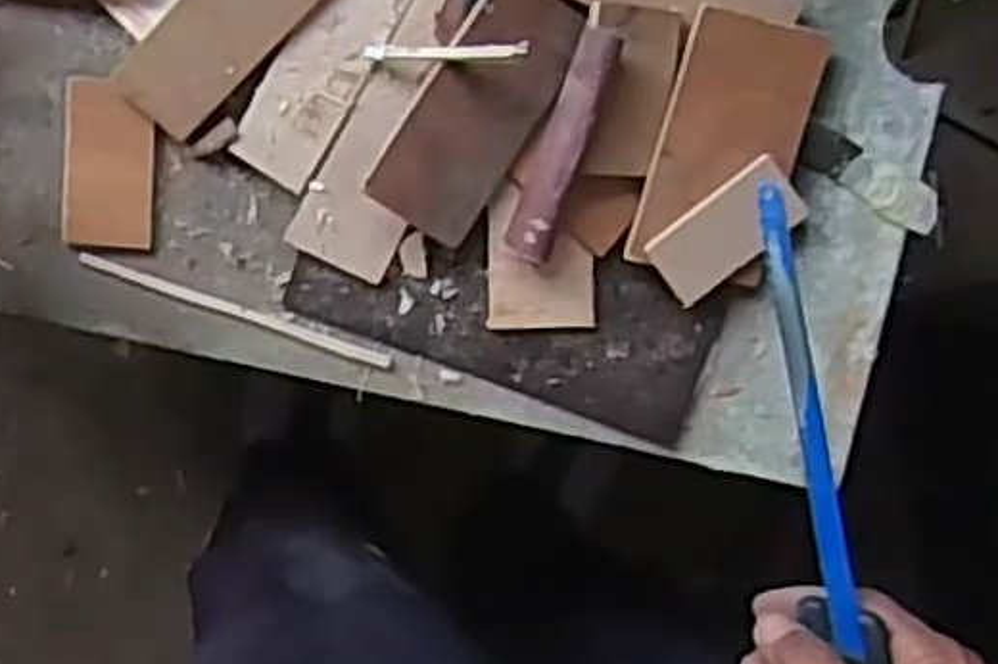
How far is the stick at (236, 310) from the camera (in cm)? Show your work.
Edges: (78, 256), (394, 365)
Physical size ≈ 15.0 cm
Size in pixels = √((394 − 78)² + (365 − 256)²) = 334 px
Focal length ≈ 1250 px
Depth = focal length × physical size ÷ size in pixels = 1250 × 15.0 ÷ 334 = 56.1 cm
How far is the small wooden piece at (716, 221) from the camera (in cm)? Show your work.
Edges: (662, 279), (789, 183)
Physical size ≈ 6.9 cm
Size in pixels = √((789 − 662)² + (279 − 183)²) = 159 px
Depth = focal length × physical size ÷ size in pixels = 1250 × 6.9 ÷ 159 = 54.2 cm
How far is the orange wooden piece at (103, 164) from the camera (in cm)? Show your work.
Edges: (105, 77), (100, 249)
Physical size ≈ 7.6 cm
Size in pixels = √((105 − 100)² + (249 − 77)²) = 172 px
Depth = focal length × physical size ÷ size in pixels = 1250 × 7.6 ÷ 172 = 55.2 cm
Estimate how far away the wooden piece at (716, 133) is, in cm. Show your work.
Edges: (719, 7), (645, 261)
Physical size ≈ 11.3 cm
Size in pixels = √((719 − 645)² + (261 − 7)²) = 265 px
Depth = focal length × physical size ÷ size in pixels = 1250 × 11.3 ÷ 265 = 53.3 cm
